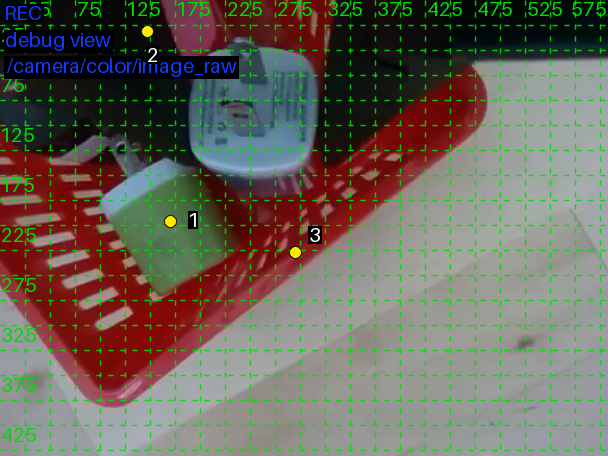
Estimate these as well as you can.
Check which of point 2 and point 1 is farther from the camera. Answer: point 1
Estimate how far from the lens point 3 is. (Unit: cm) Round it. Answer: 9
